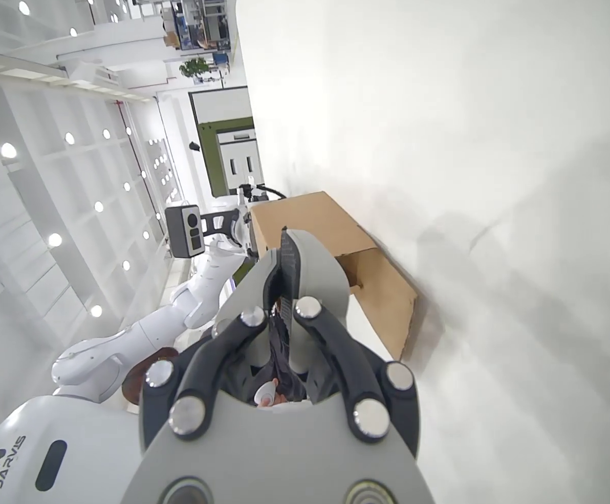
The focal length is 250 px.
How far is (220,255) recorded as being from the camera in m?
0.479

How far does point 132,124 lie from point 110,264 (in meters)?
3.740

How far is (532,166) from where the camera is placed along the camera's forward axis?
2.83 inches

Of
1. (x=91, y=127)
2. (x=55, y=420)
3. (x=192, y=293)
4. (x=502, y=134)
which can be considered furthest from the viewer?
(x=91, y=127)

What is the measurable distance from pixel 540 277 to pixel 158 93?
309.00 inches

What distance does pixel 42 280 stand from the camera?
3.605 meters

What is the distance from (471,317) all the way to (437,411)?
83mm

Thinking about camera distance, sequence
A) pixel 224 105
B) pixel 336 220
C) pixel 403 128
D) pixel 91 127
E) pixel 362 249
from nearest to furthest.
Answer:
pixel 403 128
pixel 362 249
pixel 336 220
pixel 224 105
pixel 91 127

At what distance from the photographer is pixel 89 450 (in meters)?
0.327

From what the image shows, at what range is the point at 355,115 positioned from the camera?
0.533 ft

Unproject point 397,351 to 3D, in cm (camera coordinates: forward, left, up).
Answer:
(17.3, -6.4, -6.9)

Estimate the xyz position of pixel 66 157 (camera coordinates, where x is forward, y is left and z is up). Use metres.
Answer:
(4.143, 4.639, 1.835)

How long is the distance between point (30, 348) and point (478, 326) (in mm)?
5570

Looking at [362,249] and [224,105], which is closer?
[362,249]

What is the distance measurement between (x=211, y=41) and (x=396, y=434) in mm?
5662

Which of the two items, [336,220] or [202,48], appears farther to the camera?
[202,48]

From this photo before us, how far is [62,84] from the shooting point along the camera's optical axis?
3.888m

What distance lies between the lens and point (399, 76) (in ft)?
0.373

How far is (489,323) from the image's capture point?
0.101 metres

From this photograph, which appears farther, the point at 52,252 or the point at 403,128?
the point at 52,252

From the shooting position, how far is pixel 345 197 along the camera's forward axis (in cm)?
21.5

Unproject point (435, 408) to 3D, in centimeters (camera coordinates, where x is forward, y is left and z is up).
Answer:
(15.4, -8.2, -9.9)

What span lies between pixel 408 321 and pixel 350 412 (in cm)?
10.9
